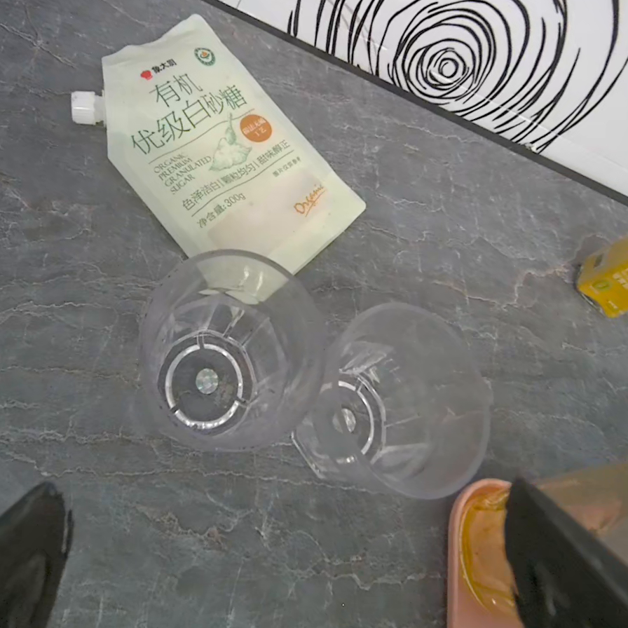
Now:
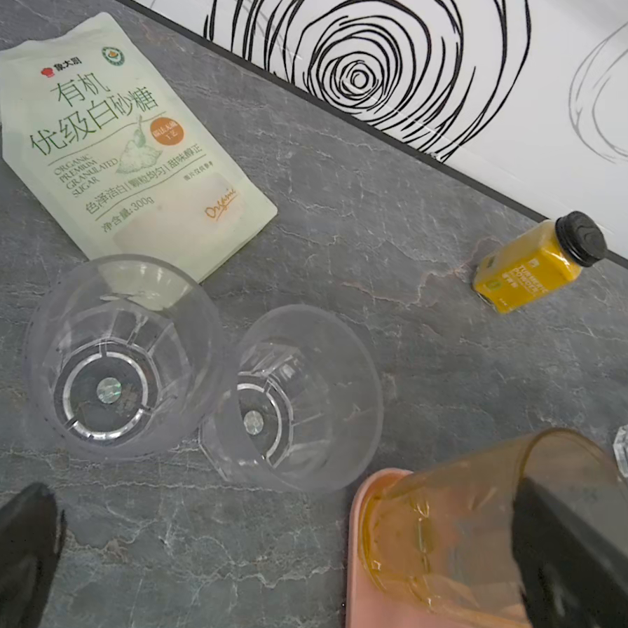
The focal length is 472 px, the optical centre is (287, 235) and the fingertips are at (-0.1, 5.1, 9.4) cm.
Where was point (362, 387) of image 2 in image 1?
[458, 391]
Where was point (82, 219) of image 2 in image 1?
[179, 214]
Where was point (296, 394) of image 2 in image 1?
[389, 395]
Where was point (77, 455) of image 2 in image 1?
[179, 443]
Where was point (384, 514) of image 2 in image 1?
[487, 526]
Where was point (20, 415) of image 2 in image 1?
[128, 401]
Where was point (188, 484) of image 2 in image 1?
[282, 478]
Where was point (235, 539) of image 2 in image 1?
[329, 536]
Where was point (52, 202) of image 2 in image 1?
[152, 199]
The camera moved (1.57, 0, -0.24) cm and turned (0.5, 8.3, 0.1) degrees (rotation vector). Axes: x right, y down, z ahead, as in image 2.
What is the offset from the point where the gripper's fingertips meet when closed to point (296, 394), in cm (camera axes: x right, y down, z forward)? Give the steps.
Same point in image 1: (389, 395)
Lens distortion: small
With the camera's turn undone = (389, 395) rotated by (-0.5, -8.3, -0.1) degrees = (320, 396)
Parallax in x = 320 - 296 = 24 px
Pixels from centre = 320 - 287 = 33 px
Depth = (focal length × move right - pixels from centre × move ahead) / parallax = (472 × 1.57 - 33 × (-0.24)) / 24 = (741.04 - (-7.92)) / 24 = 748.96 / 24 = 31.2 cm
Right of the camera ≈ 0.6 cm
Down from the camera ≈ 9.9 cm
From the fingertips = (right, down, depth) - fingertips = (0.6, 9.9, 31.2) - (-0.1, 5.1, 9.4) = (0.7, 4.8, 21.8) cm
Between the fingers? no
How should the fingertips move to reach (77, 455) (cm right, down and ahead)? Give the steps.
Same point in image 1: (179, 443)
Lens distortion: small
With the camera's turn undone = (179, 443) rotated by (-0.5, -8.3, -0.1) degrees = (104, 458)
Parallax in x = 104 - 77 = 27 px
Pixels from centre = 104 - 287 = -183 px
Depth = (focal length × move right - pixels from centre × move ahead) / parallax = (472 × 1.57 - (-183) × (-0.24)) / 27 = (741.04 - 43.92) / 27 = 697.12 / 27 = 25.8 cm
Right of the camera ≈ -11.5 cm
Down from the camera ≈ 11.3 cm
From the fingertips = (right, down, depth) - fingertips = (-11.5, 11.3, 25.8) - (-0.1, 5.1, 9.4) = (-11.4, 6.2, 16.4) cm
Between the fingers? no
